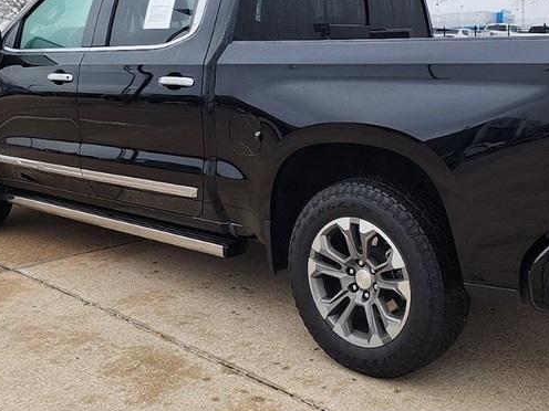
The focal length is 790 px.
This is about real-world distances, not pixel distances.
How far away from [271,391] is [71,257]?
92.8 inches

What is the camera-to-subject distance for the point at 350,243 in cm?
315

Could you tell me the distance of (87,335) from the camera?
3.84 meters

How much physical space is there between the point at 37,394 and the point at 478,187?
74.7 inches

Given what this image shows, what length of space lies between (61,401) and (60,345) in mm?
570

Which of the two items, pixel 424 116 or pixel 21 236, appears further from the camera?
pixel 21 236

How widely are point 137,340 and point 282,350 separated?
0.68 metres

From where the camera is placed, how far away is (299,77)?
3269mm

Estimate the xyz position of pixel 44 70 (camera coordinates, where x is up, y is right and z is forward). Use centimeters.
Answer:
(79, -131, 467)

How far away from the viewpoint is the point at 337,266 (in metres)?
3.25

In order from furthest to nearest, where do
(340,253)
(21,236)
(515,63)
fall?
(21,236) > (340,253) > (515,63)

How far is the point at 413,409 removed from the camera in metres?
3.00

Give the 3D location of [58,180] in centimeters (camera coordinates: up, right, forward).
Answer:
(15, -125, 478)

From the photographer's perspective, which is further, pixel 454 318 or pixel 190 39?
pixel 190 39

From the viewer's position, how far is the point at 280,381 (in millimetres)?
3269

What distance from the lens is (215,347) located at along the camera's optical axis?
11.9ft

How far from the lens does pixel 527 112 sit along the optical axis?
257cm

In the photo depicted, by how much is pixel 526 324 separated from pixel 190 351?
1578 mm

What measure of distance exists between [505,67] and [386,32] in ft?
5.27

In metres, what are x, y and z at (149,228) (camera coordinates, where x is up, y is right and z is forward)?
(-0.11, -0.63, 4.17)

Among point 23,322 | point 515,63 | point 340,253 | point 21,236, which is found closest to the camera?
point 515,63

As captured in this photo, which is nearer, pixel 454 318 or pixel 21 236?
pixel 454 318

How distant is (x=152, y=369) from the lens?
11.3 ft
